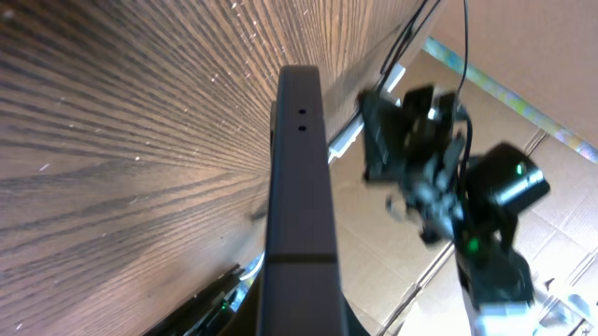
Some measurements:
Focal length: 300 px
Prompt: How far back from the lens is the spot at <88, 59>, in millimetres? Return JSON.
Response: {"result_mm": 72}

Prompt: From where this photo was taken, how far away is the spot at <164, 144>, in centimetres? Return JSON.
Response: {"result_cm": 12.2}

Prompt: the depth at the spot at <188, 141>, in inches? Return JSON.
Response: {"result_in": 5.3}

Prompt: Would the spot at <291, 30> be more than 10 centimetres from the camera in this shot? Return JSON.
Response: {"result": true}

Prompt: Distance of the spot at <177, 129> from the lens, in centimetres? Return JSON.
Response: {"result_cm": 12.2}

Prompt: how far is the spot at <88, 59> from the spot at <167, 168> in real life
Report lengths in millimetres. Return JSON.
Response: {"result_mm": 69}

